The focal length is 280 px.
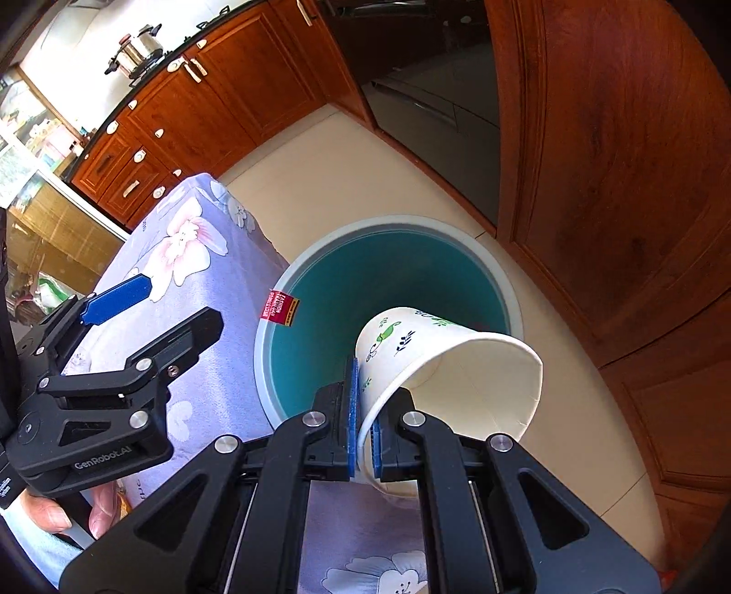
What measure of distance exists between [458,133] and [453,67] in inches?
6.15

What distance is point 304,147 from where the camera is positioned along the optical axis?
1159mm

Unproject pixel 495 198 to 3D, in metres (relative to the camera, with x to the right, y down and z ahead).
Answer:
(0.268, -0.191, 0.491)

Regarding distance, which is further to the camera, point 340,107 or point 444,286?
point 340,107

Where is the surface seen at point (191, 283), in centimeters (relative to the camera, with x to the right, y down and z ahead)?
(-17.4, -1.1, 25.0)

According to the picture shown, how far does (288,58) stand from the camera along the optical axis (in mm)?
892

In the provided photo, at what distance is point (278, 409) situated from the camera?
222mm

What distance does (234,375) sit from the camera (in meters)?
0.215

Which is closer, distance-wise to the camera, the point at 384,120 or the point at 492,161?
the point at 492,161

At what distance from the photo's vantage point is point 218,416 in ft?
0.576

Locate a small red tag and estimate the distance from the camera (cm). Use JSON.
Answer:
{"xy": [279, 310], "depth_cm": 27.2}

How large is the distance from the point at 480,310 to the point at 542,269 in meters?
0.317

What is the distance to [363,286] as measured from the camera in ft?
1.139

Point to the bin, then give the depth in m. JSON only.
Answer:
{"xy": [508, 294], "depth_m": 0.191}

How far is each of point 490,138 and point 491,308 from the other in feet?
1.039

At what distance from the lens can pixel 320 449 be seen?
0.228 ft

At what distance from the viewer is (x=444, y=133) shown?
19.88 inches

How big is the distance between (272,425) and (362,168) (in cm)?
93.8

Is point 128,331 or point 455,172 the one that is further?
point 455,172
